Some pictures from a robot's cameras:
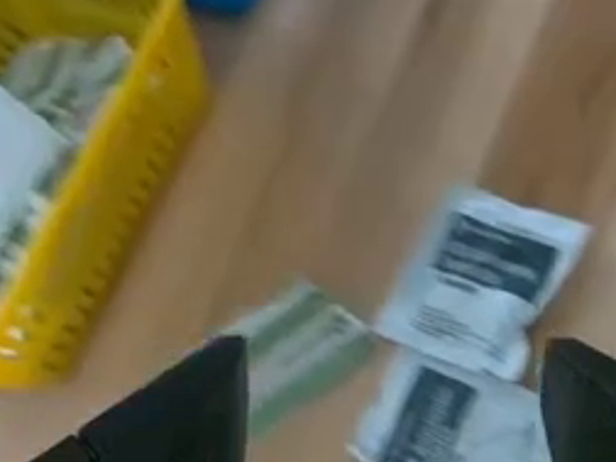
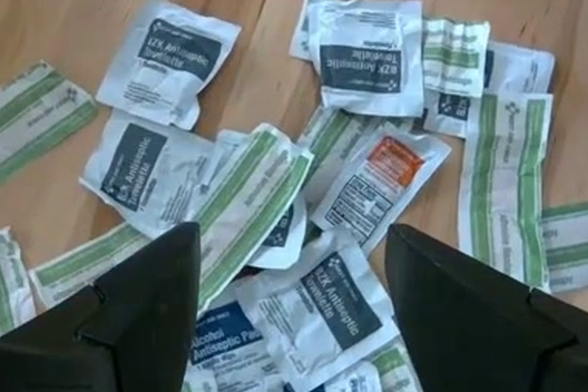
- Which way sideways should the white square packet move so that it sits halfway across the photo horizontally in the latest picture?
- right
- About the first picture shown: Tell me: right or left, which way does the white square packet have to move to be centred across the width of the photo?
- left
